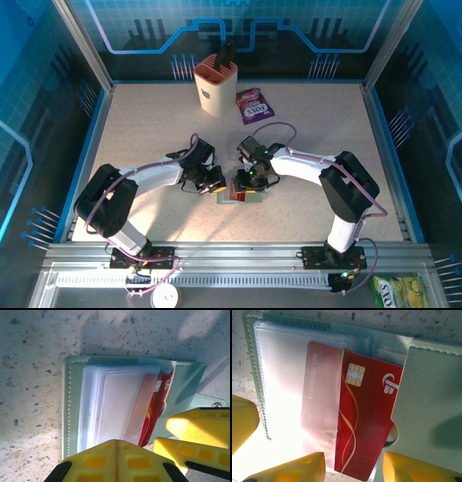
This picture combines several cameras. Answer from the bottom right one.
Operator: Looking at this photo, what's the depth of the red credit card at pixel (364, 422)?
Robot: 9.6 cm.
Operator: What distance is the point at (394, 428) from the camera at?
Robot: 9.4 cm.
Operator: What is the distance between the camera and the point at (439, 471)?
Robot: 6.6 cm.
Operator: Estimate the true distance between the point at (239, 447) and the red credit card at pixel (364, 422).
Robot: 6.6 cm.
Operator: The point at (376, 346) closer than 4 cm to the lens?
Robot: No.
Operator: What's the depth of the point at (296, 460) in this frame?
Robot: 7.9 cm.
